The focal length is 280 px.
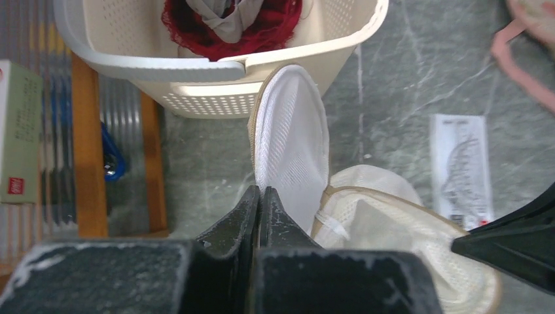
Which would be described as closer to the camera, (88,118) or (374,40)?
(88,118)

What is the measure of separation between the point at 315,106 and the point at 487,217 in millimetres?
345

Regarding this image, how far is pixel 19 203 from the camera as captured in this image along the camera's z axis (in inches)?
8.67

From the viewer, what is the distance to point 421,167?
0.402 m

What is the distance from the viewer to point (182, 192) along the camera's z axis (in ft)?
1.278

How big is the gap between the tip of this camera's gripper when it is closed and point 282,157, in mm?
27

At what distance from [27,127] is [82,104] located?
0.042 meters

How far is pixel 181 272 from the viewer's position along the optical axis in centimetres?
3.2

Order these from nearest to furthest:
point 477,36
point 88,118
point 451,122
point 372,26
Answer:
1. point 372,26
2. point 88,118
3. point 451,122
4. point 477,36

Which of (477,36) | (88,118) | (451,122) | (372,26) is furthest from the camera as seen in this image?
(477,36)

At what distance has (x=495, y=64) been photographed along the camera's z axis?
429 millimetres

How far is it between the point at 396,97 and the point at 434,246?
0.226 m

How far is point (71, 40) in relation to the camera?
20.8 centimetres

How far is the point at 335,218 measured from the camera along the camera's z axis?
27.7 cm

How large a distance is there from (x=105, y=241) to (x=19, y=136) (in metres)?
0.256

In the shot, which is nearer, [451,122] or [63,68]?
[63,68]

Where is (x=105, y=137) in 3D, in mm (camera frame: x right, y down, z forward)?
(-228, -28, 374)

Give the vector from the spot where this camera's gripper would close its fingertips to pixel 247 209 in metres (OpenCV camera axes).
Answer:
(-0.005, 0.001, -0.043)

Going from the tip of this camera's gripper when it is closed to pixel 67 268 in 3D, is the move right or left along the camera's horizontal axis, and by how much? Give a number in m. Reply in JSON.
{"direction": "left", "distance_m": 0.018}

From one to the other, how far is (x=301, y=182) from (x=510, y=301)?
392mm

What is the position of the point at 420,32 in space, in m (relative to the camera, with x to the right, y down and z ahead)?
(0.223, -0.197, 0.435)

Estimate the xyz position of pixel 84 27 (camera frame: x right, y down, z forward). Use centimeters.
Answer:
(-16.0, -10.9, 23.1)

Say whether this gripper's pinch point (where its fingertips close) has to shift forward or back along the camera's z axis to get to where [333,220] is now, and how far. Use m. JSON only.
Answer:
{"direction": "forward", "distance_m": 0.122}

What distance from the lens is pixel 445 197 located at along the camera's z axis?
39.4 cm

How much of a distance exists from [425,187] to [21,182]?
44.8cm

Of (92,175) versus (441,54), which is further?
(441,54)

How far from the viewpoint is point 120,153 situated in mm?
383
